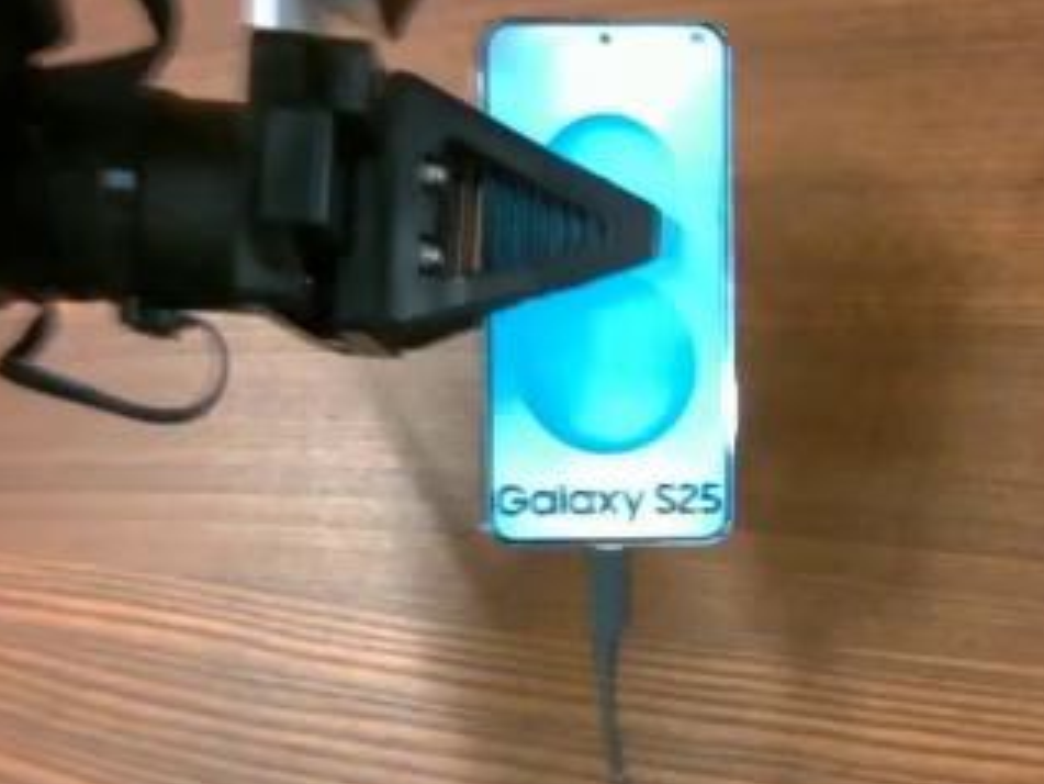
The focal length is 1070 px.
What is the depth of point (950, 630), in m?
0.352
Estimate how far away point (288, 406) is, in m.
0.461
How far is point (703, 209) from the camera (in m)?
0.284
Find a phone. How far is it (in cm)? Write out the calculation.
Position in the image: (610, 373)
Edge pixels: (606, 23), (613, 540)
Span in pixels = √((613 - 606)² + (540 - 23)²) = 517 px
Real span ≈ 14.1 cm
Distance from the camera = focal length × real span / span in pixels = 1070 × 14.1 / 517 = 29.2 cm
